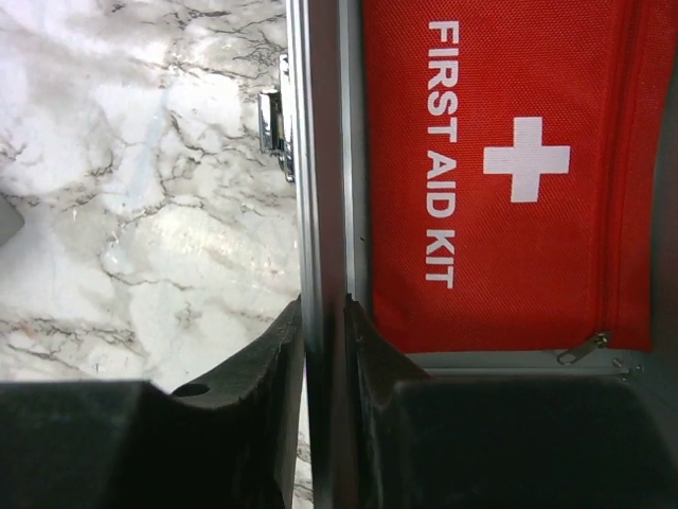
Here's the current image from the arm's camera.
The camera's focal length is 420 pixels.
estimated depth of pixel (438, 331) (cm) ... 20.0
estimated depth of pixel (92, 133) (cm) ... 22.5
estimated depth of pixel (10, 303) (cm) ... 25.2
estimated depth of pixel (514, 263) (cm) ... 18.8
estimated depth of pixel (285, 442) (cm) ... 11.6
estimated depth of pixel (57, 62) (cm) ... 22.0
